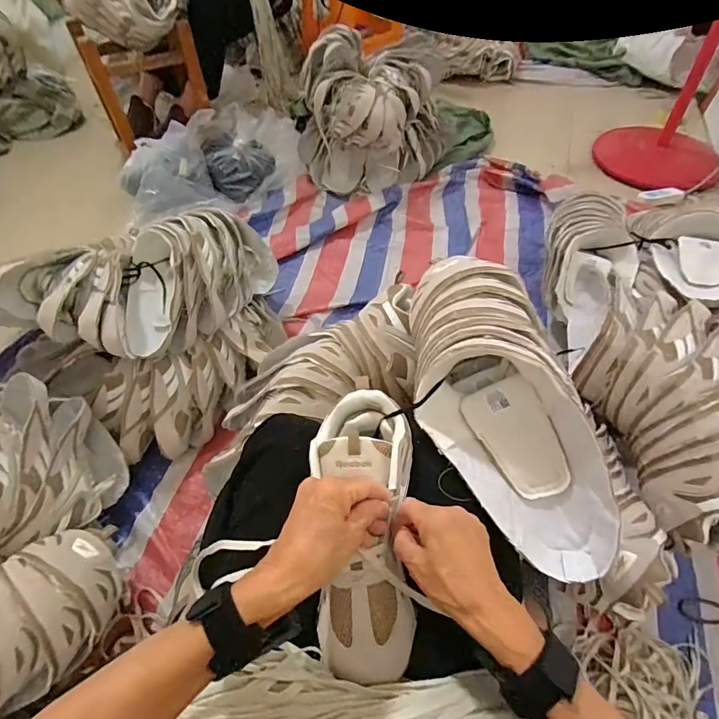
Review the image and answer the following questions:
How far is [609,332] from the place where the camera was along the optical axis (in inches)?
25.24

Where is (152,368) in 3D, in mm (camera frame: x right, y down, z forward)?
(-381, 17, 769)

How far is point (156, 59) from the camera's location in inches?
50.23

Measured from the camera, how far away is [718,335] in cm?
60.4

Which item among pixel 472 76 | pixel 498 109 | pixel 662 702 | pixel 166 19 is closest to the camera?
pixel 662 702

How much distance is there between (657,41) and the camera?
61.14 inches

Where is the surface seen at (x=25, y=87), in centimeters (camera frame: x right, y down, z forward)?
(-123.8, -101.0, 154.8)

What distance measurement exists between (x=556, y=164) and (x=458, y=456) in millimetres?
1307

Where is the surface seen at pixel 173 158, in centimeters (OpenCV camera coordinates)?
(-53.6, -57.9, 119.9)

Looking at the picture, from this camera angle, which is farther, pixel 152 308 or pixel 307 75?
pixel 307 75

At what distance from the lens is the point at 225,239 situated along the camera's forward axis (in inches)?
32.38

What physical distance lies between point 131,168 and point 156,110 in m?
0.541

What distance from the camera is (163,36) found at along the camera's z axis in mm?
1183

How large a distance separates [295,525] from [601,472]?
0.957 ft

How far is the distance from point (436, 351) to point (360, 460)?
150mm

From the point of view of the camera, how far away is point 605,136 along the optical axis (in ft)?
4.564

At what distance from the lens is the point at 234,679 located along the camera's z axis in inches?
13.22

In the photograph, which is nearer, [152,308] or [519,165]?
[152,308]

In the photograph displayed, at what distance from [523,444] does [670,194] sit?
1.158 metres

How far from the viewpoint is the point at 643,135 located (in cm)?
132.1

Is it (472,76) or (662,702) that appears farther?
(472,76)

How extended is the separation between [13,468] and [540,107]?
1.829 meters

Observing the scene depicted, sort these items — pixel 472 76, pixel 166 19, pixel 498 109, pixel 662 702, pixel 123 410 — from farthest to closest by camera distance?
pixel 472 76
pixel 498 109
pixel 166 19
pixel 123 410
pixel 662 702
